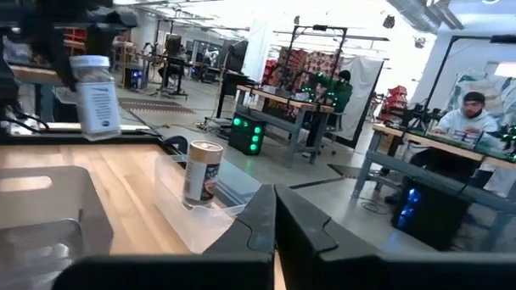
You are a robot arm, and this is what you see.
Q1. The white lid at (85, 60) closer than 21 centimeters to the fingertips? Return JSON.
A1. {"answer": false}

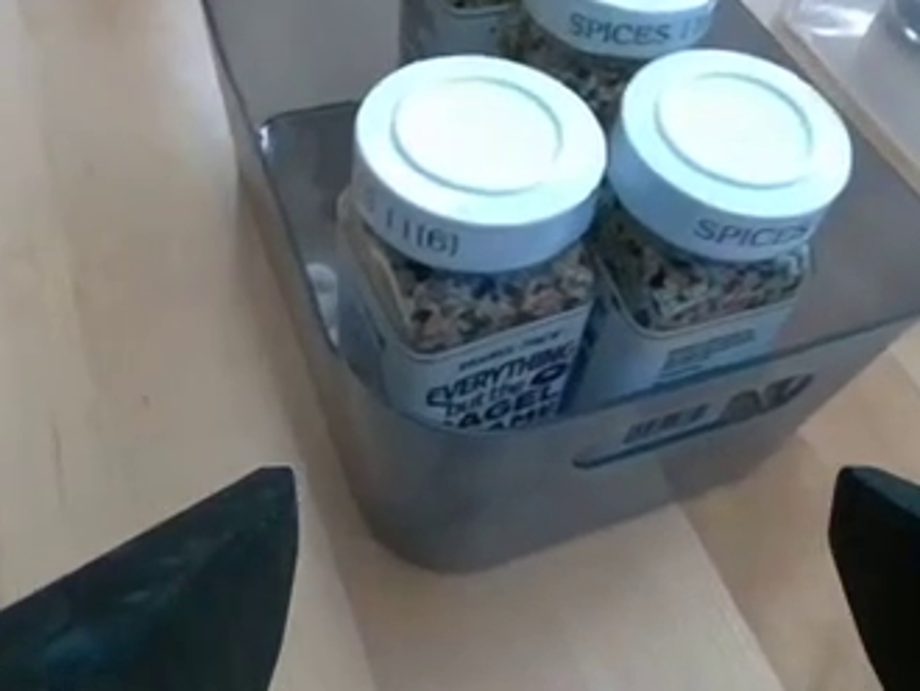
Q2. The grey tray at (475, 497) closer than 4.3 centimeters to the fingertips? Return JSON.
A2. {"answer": false}

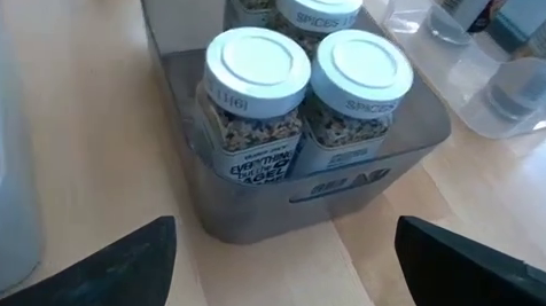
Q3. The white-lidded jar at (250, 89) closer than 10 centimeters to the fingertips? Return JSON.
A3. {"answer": true}

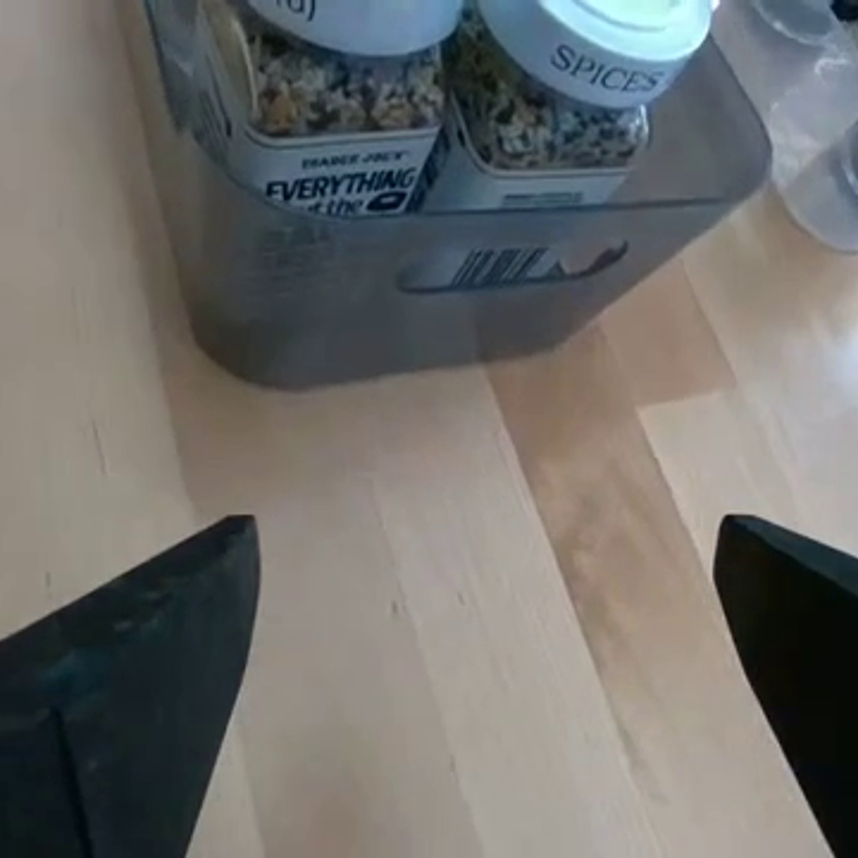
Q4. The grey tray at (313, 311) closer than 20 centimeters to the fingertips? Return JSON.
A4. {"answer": true}

